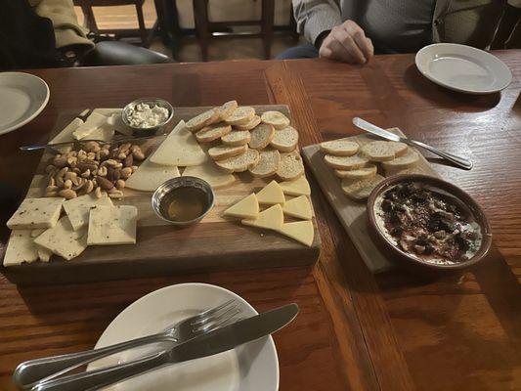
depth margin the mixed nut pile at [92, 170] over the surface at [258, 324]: 0.140 m
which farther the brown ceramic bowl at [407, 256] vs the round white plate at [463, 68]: The round white plate
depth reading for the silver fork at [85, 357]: 0.545 m
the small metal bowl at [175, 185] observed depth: 0.694 m
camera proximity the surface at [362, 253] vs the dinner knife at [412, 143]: The surface at [362, 253]
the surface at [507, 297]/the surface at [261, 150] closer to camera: The surface at [507, 297]
